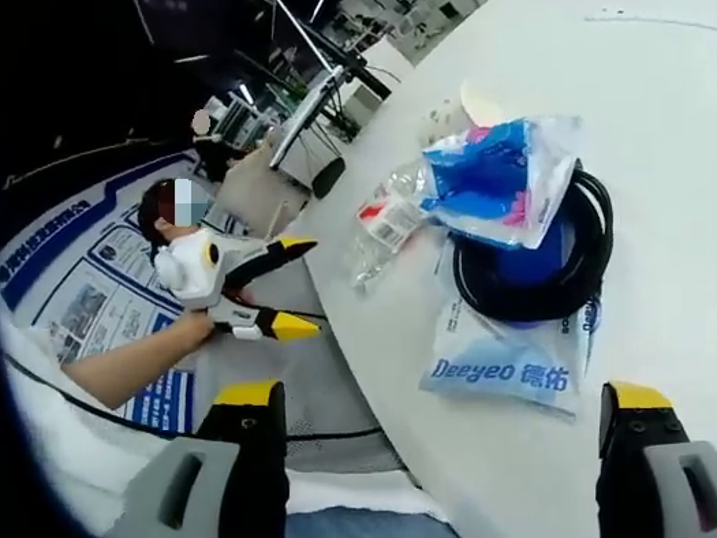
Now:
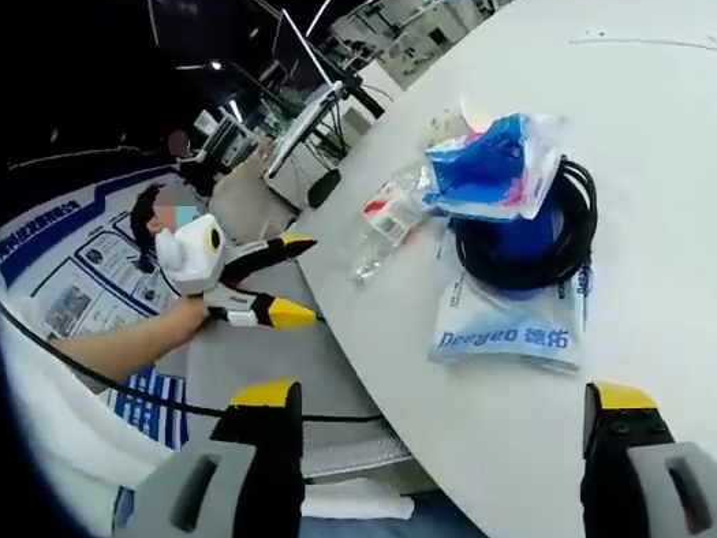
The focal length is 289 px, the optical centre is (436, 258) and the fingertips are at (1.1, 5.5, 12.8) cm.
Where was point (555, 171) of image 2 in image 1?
[566, 185]
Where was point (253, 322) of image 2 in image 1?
[257, 336]
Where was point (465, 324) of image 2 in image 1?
[461, 352]
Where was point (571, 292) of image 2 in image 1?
[576, 328]
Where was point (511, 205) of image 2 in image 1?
[513, 225]
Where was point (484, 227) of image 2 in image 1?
[482, 248]
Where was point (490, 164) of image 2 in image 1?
[492, 170]
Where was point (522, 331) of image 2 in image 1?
[519, 367]
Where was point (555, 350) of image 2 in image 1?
[552, 393]
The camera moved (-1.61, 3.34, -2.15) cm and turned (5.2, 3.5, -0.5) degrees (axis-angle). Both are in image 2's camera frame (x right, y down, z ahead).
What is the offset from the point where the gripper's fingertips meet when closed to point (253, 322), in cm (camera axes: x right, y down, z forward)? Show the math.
Same point in image 1: (257, 336)
Lens distortion: too large to triangulate
Depth ≈ 24.5 cm
Right of the camera ≈ -18.6 cm
Down from the camera ≈ 6.5 cm
From the fingertips = (right, down, depth) − fingertips = (-18.6, 6.5, 24.5) − (1.1, 5.5, 12.8) = (-19.7, 1.0, 11.7) cm
Between the fingers? no
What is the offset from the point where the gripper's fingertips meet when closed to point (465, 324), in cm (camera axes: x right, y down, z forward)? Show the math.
Same point in image 1: (461, 352)
Lens distortion: small
Without the rotation = (461, 352) rotated by (-5.2, -3.5, 0.5) degrees = (443, 382)
Disparity in y = 382 − 324 = 58 px
Pixels from centre = 382 − 258 = 124 px
Depth = (focal length × move down − pixels from centre × move ahead) ÷ disparity = (289 × 3.34 − 124 × (-2.15)) ÷ 58 = (965.26 − (-266.6)) ÷ 58 = 1231.86 ÷ 58 = 21.2 cm
Right of the camera = (x − centre x) × depth ÷ focal length = (465 − 436) × 21.2 ÷ 289 = 2.1 cm
Down from the camera = (y − centre y) × depth ÷ focal length = (324 − 258) × 21.2 ÷ 289 = 4.8 cm
From the fingertips = (right, down, depth) − fingertips = (2.1, 4.8, 21.2) − (1.1, 5.5, 12.8) = (1.0, -0.7, 8.4) cm
Between the fingers? no
